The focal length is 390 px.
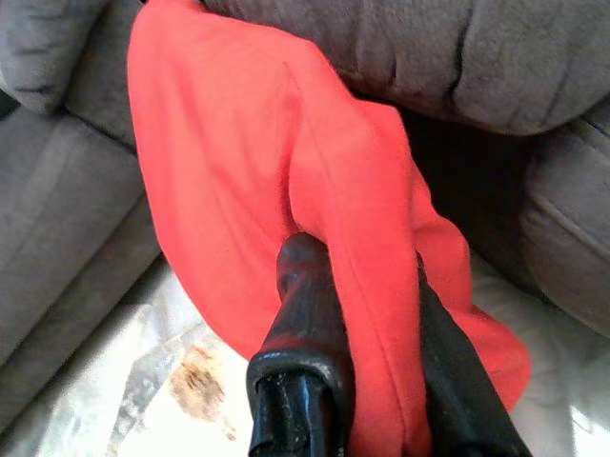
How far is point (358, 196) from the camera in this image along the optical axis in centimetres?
6.4

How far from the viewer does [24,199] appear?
680 millimetres

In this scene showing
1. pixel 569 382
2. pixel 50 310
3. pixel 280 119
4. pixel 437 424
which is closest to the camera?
pixel 437 424

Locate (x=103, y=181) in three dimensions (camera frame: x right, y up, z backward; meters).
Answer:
(-0.365, 0.079, -0.713)

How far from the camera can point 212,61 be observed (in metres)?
0.14

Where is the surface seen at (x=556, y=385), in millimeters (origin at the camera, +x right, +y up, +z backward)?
(258, -162, -380)

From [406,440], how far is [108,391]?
103.5 centimetres

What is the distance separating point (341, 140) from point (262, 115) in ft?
0.13

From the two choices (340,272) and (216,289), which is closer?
(340,272)

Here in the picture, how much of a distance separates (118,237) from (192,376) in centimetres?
32.9

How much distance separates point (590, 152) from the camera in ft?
0.46

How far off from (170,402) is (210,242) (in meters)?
0.77

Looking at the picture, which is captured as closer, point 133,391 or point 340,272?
point 340,272

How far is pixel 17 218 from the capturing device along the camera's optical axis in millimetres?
687

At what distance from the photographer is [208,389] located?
0.74 m

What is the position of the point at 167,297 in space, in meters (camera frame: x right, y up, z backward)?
(-0.322, -0.179, -0.929)

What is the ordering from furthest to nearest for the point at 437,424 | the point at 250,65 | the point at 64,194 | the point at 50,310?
the point at 50,310 > the point at 64,194 > the point at 250,65 > the point at 437,424

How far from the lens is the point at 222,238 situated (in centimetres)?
13.2

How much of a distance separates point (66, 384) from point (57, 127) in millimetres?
710

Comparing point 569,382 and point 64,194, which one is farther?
point 64,194

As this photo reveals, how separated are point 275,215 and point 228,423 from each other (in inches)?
27.52

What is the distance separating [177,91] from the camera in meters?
0.17

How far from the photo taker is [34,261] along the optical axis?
0.73 metres
